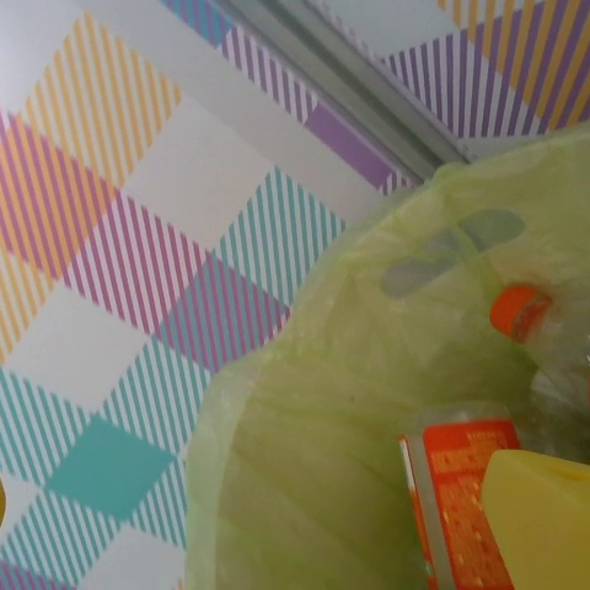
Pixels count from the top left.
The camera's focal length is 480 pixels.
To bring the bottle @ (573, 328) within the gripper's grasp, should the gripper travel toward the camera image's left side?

No.

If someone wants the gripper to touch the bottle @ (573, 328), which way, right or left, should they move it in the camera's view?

Right.

